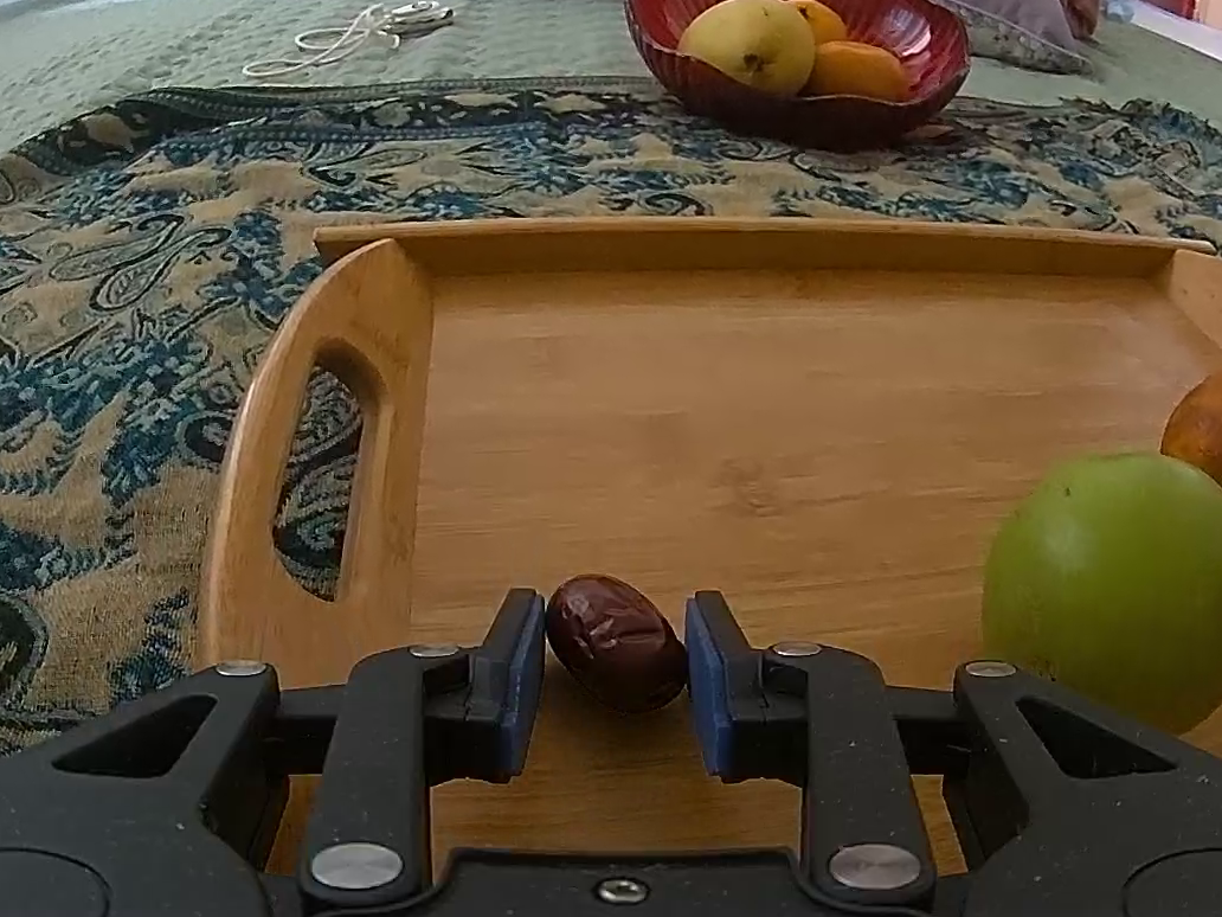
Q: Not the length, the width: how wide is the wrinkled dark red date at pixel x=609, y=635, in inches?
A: roughly 0.8 inches
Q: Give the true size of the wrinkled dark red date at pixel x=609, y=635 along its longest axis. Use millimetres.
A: Estimated 29 millimetres.
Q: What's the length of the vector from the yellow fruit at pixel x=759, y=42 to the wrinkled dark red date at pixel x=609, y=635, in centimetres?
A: About 38.2 centimetres apart.
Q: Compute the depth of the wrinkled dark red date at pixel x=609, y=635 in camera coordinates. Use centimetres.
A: Maybe 15.6 centimetres.
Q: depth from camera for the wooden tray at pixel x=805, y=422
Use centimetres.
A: I'd say 24.0 centimetres.
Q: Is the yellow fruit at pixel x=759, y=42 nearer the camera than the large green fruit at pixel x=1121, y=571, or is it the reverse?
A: The large green fruit is closer.
